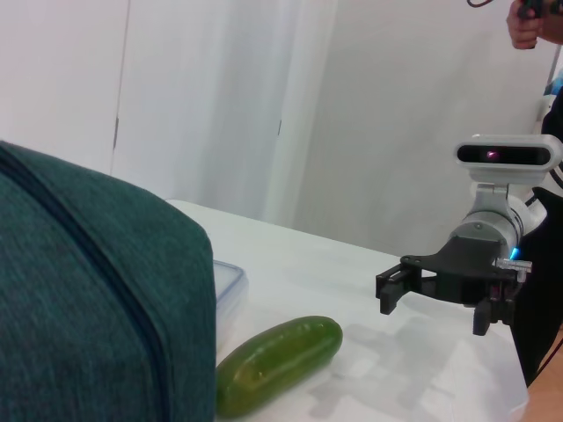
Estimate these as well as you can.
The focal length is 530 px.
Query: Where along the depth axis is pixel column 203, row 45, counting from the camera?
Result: About 916 mm.
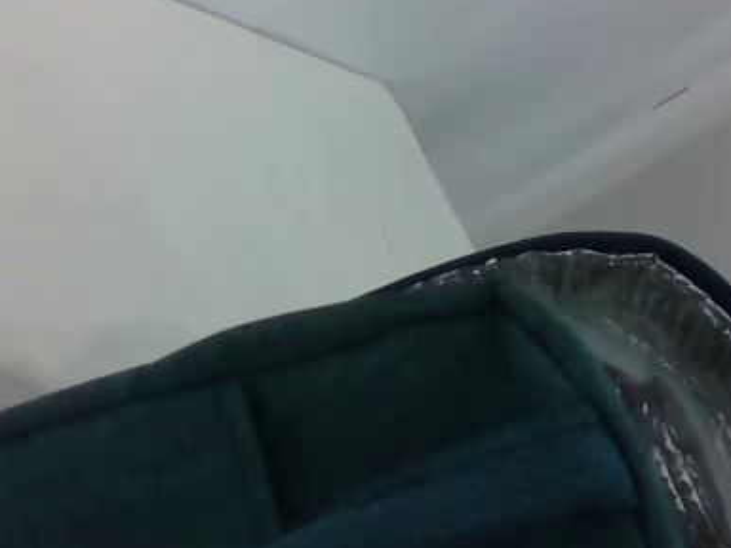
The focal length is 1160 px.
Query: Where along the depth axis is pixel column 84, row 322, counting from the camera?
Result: About 402 mm.
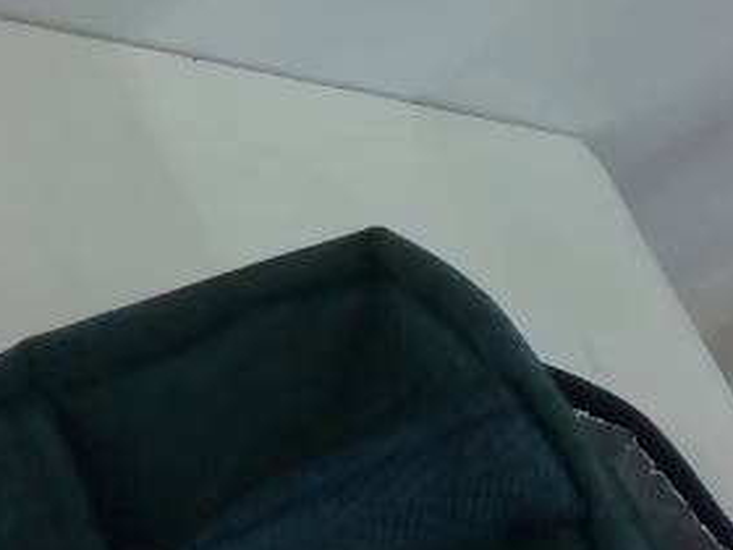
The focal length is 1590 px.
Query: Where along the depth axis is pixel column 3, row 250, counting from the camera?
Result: About 453 mm.
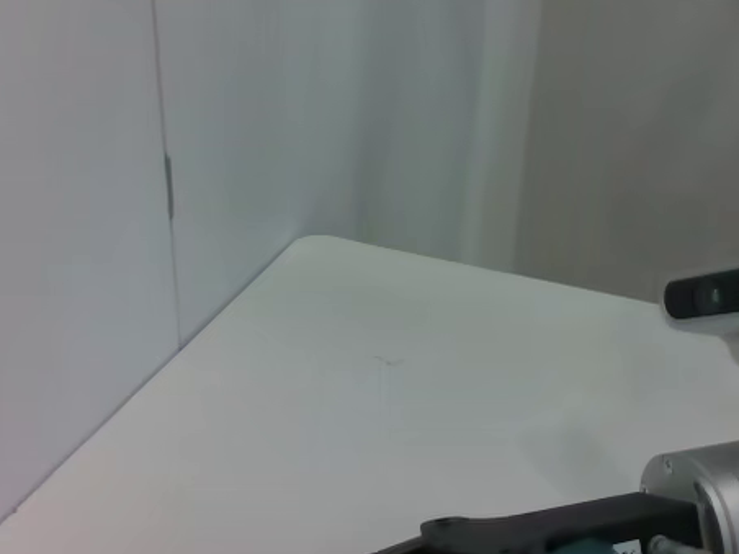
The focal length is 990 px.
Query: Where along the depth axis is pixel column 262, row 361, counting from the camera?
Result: About 691 mm.
